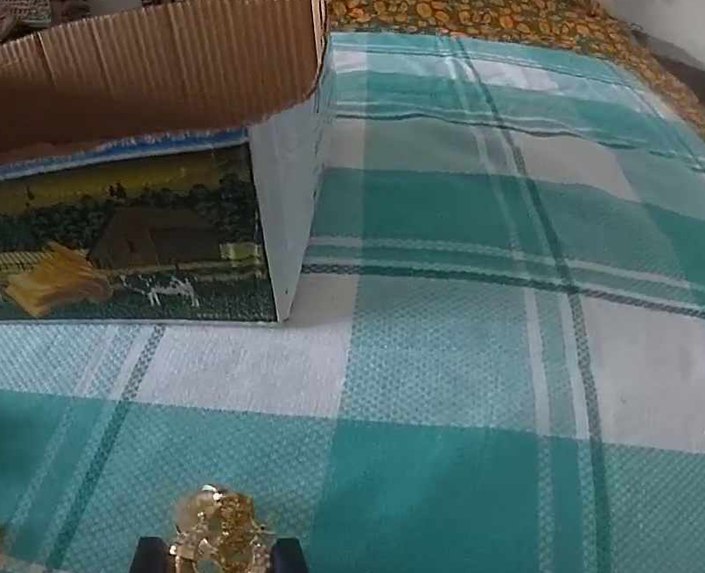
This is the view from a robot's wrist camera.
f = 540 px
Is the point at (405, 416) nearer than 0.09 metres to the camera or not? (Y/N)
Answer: N
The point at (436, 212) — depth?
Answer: 280 millimetres
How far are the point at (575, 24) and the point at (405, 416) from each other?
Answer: 1987 millimetres
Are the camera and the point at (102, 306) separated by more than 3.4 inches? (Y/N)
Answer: Y
